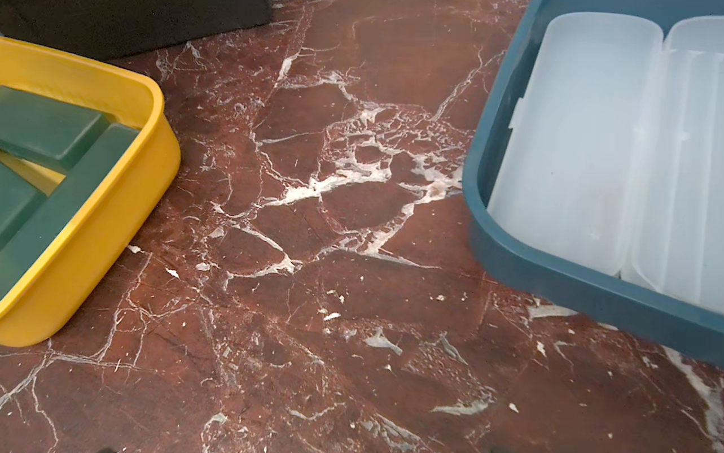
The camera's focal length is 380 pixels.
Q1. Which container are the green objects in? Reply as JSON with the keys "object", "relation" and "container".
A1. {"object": "green objects", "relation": "in", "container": "yellow bin"}

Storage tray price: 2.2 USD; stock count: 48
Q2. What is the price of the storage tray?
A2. The storage tray costs 2.2 USD.

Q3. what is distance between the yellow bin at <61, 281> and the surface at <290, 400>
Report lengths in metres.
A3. approximately 0.189 metres

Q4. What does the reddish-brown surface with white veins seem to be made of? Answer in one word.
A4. Marble

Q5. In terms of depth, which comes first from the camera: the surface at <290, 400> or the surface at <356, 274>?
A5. the surface at <290, 400>

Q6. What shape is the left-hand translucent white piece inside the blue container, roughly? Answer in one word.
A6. Rectangular

